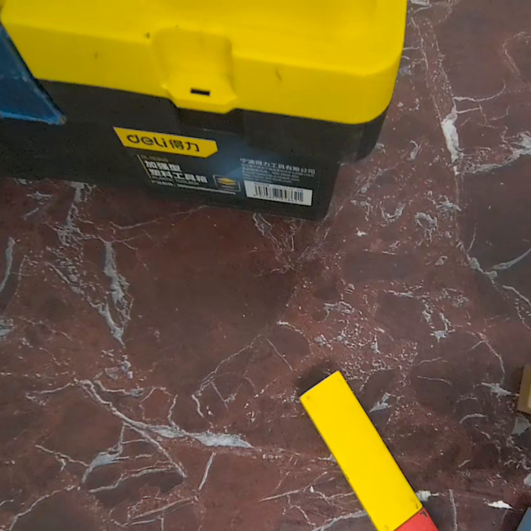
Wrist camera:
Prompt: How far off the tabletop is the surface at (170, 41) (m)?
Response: 0.15

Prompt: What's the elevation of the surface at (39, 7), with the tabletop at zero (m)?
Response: 0.16

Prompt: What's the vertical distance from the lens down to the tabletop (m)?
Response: 0.29

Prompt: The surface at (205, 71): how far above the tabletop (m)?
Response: 0.14

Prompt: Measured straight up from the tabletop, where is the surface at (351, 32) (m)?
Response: 0.16

